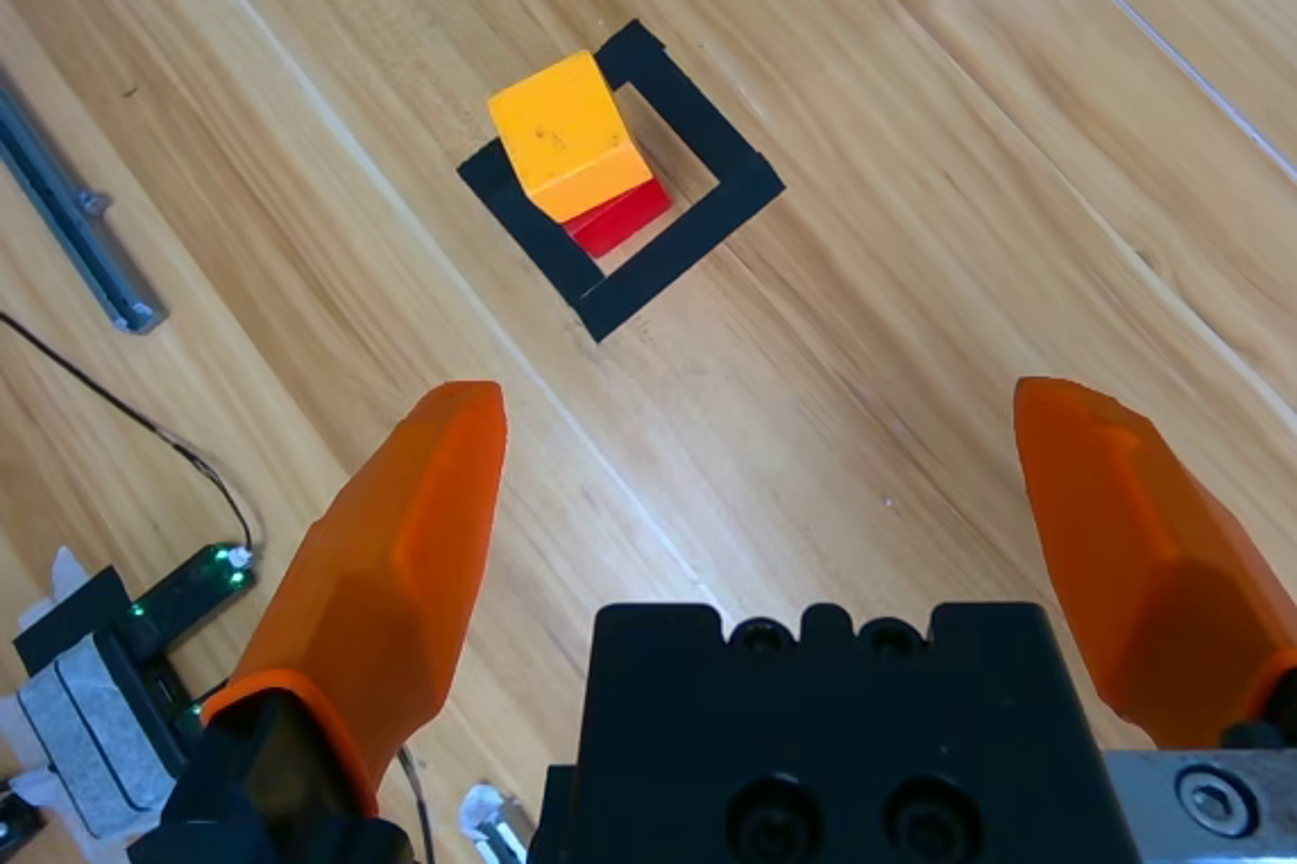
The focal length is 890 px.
- the yellow cube est. width: 4.1 cm
